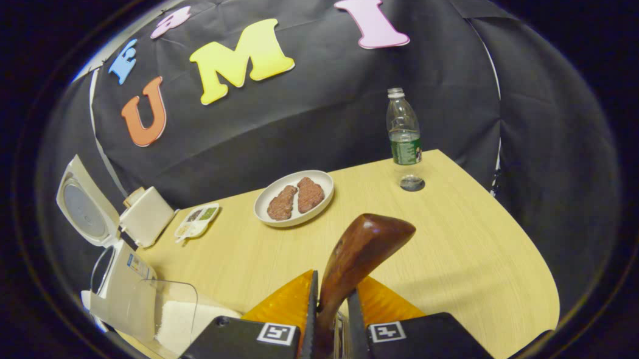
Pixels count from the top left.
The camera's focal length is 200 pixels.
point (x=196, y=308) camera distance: 22.4 centimeters
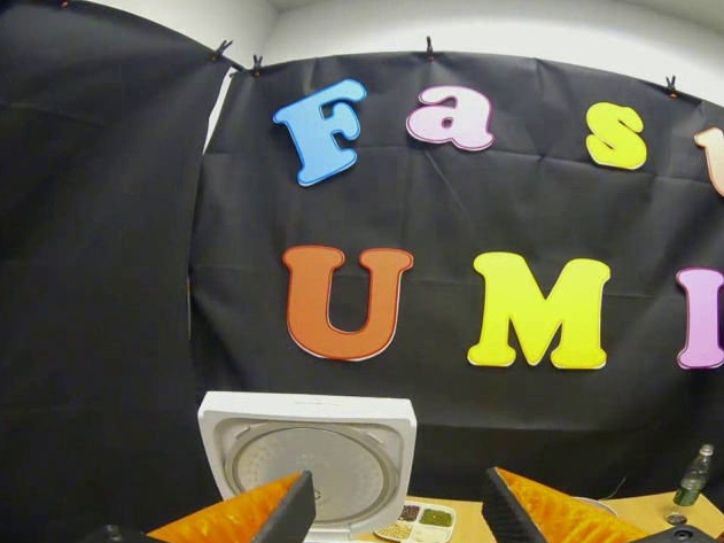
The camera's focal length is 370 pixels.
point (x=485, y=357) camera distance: 78.5 centimeters
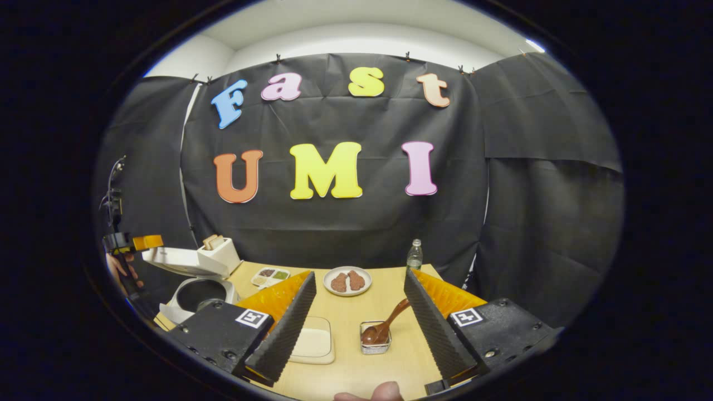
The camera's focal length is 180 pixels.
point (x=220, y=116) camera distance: 67.0 centimeters
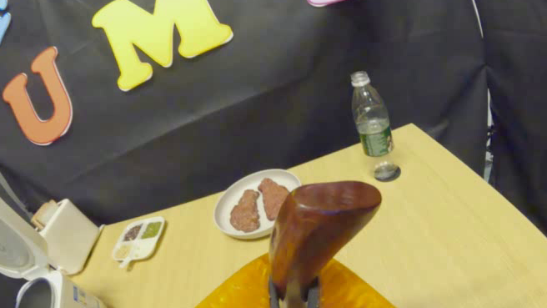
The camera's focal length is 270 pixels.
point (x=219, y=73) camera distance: 67.0 centimeters
